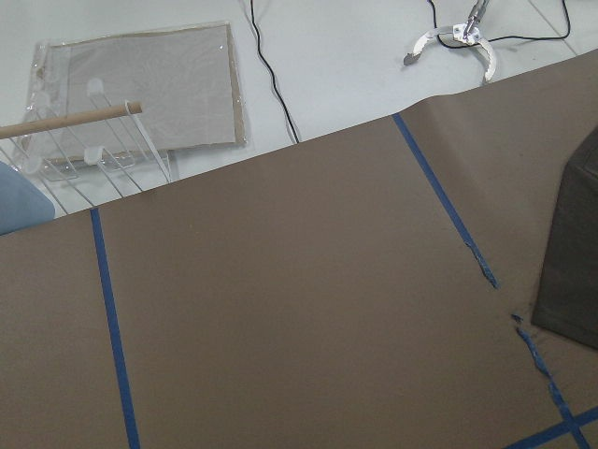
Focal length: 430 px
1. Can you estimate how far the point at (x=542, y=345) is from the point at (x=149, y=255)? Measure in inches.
Approx. 17.3 in.
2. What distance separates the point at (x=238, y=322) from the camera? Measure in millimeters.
Approx. 469 mm.
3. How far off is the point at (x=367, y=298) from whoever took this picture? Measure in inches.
Approx. 18.7 in.
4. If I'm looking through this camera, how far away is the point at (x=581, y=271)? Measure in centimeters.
Approx. 48.2 cm.
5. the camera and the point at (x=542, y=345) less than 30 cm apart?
No.
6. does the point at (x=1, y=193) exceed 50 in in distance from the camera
No.
